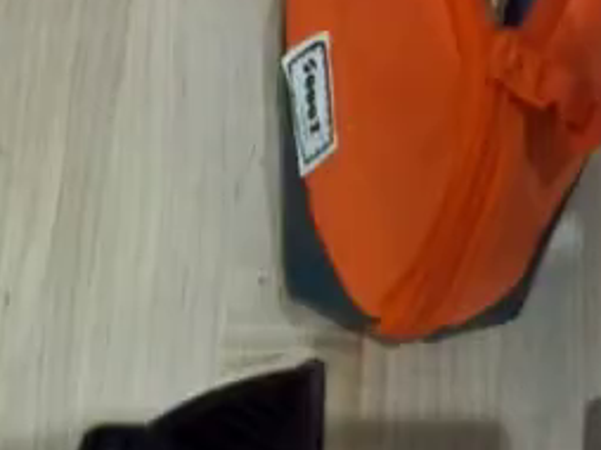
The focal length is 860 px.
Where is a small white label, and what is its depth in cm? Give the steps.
Location: (313, 103)
Edge pixels: (305, 42), (312, 169)
Size in the image = sqrt((312 - 305)**2 + (169 - 42)**2) = 127 px
Real size ~ 3.7 cm
Depth = focal length * real size / size in the image = 860 * 3.7 / 127 = 25.1 cm
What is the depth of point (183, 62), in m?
0.30
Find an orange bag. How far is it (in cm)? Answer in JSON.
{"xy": [441, 133], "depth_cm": 20.9}
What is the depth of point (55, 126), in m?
0.29
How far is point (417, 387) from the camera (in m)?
0.28
